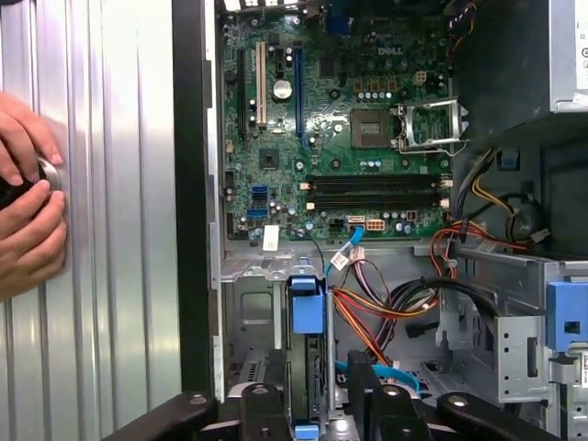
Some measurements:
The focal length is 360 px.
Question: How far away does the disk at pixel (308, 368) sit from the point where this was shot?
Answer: 259 mm.

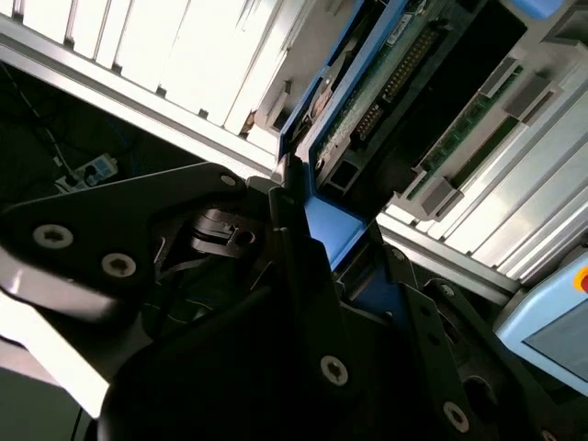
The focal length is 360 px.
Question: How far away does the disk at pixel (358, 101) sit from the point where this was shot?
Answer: 128 mm.

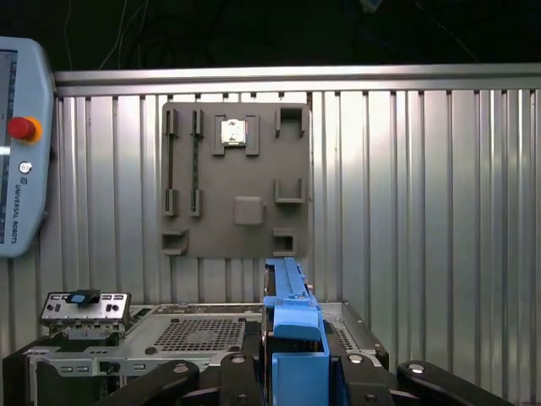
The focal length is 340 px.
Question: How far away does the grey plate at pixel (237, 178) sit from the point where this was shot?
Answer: 469 mm.

